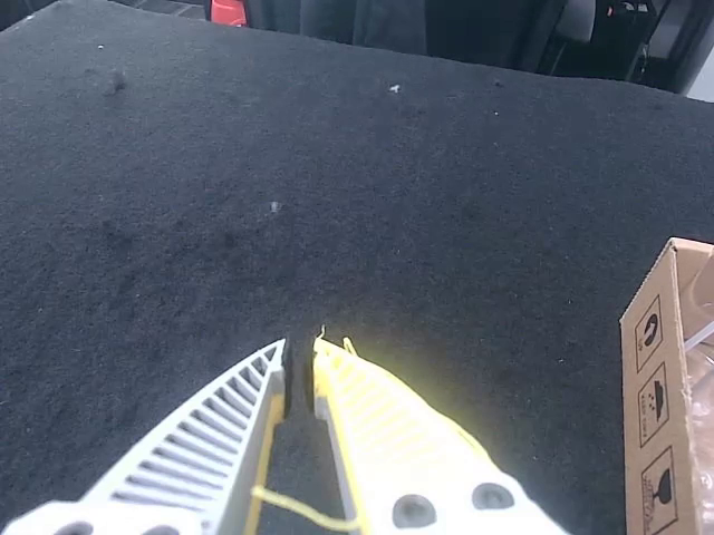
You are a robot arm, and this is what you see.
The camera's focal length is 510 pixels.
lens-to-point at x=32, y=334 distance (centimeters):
26.2
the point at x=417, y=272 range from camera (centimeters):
29.1
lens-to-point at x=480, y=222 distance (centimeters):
32.0
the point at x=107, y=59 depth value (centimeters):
45.3
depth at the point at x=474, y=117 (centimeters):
39.5
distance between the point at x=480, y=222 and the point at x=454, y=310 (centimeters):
7.3
